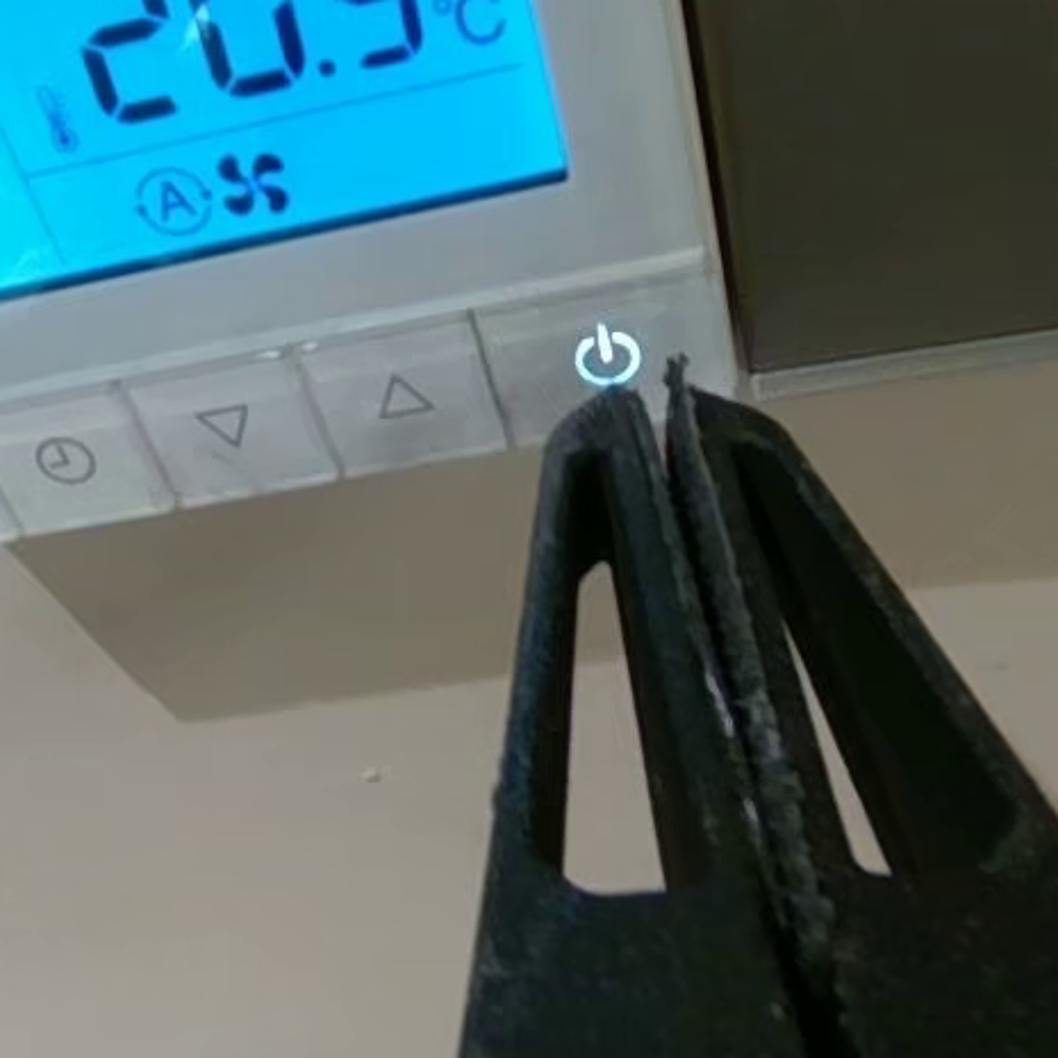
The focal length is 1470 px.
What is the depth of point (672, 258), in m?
0.122
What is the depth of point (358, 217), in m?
0.122
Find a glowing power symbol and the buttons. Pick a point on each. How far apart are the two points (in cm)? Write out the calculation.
Glowing power symbol: at (601, 360), depth: about 12.8 cm
Buttons: at (240, 431), depth: about 13.5 cm
Difference in the image plane: about 3.3 cm
Depth difference = 13.5 - 12.8 = 0.7 cm
Distance = sqrt(difference in the image plane^2 + depth difference^2) = sqrt(3.3^2 + 0.7^2) = 3.4 cm
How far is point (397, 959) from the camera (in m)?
0.238
